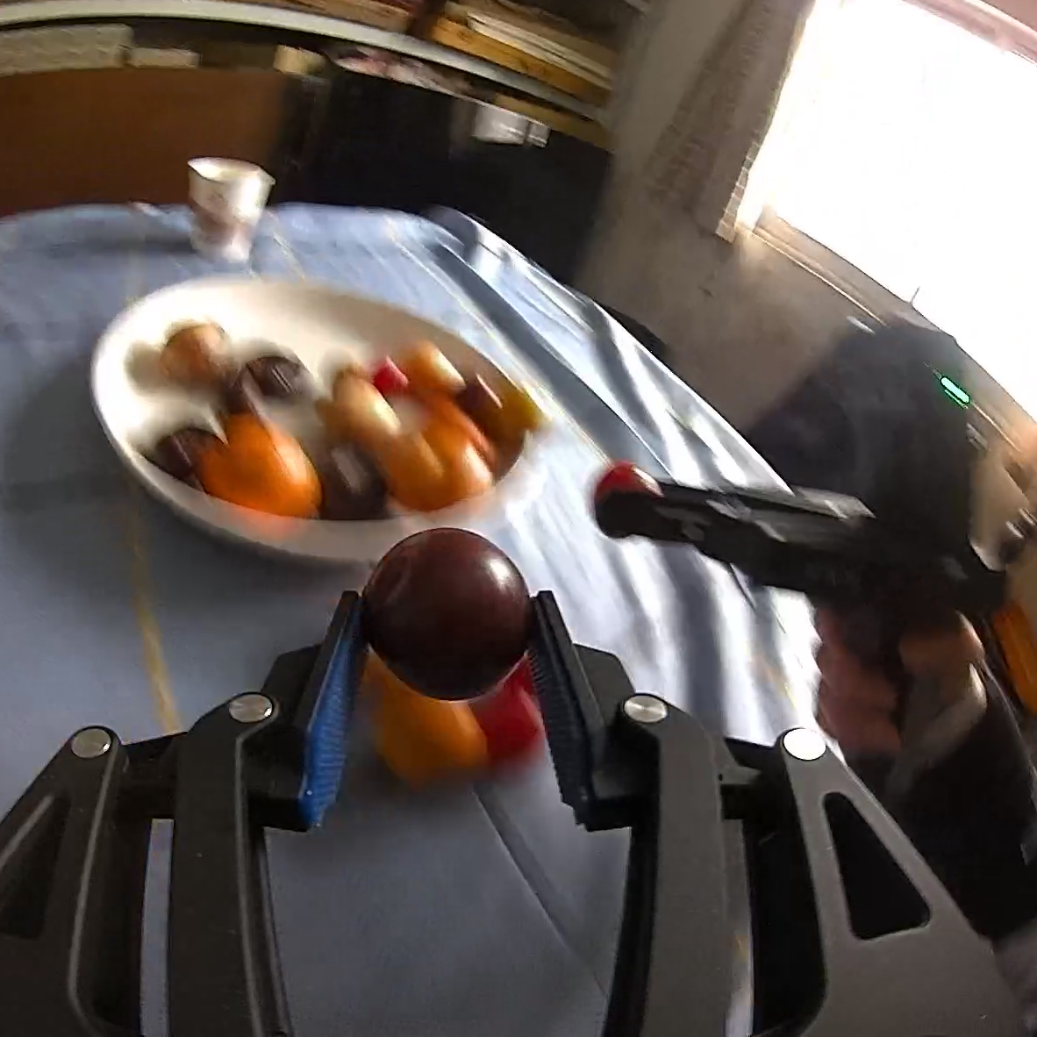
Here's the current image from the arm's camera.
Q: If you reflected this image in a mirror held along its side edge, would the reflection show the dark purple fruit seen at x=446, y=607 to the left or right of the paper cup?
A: Left.
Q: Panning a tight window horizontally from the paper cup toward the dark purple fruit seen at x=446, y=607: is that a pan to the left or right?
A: Right.
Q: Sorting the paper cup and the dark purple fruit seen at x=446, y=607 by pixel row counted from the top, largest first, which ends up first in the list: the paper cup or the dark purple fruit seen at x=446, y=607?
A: The dark purple fruit.
